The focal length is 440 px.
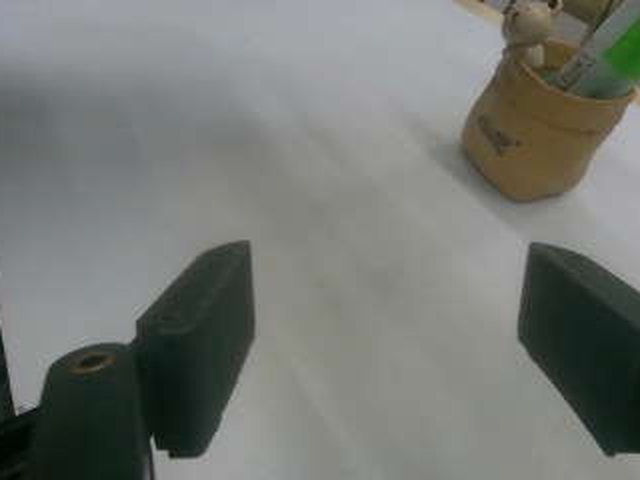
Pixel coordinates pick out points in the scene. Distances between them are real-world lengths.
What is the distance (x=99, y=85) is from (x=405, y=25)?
305mm

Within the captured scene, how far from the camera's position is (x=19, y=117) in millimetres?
288

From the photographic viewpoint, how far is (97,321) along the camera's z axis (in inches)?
7.72

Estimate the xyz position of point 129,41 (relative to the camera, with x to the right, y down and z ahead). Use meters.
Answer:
(-0.157, -0.164, 0.367)

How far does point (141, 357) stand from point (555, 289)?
0.259 ft

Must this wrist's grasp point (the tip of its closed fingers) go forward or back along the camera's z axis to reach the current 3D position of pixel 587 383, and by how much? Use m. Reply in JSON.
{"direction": "back", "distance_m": 0.034}

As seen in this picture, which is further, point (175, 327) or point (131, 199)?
point (131, 199)

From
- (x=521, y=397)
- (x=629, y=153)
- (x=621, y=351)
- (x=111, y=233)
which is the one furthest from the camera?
(x=629, y=153)

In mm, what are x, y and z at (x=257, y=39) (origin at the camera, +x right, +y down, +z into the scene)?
(-56, -181, 394)

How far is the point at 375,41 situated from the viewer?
16.51 inches

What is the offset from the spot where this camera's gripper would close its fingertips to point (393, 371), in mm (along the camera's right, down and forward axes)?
(16, 51, 79)

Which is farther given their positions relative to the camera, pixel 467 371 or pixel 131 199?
pixel 131 199

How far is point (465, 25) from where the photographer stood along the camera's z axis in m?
0.472

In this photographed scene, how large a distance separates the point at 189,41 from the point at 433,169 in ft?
0.791

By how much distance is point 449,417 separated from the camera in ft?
0.585

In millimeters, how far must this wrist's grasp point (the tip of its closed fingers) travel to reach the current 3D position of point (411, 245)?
135

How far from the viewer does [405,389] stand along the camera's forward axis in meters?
0.185

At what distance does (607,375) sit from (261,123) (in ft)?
0.903

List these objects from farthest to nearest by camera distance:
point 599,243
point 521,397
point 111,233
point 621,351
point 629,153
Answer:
1. point 629,153
2. point 599,243
3. point 111,233
4. point 521,397
5. point 621,351

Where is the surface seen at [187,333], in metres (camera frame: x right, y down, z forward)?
(-0.020, 0.014, 0.068)

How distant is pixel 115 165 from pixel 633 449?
27.4 centimetres

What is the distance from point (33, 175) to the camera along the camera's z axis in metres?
0.254

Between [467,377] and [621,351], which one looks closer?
[621,351]

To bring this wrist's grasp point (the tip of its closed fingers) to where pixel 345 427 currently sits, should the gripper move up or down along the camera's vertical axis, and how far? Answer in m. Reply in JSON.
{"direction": "down", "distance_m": 0.068}

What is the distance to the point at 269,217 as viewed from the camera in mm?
248

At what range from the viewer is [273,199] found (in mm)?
259

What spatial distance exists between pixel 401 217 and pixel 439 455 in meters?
0.133
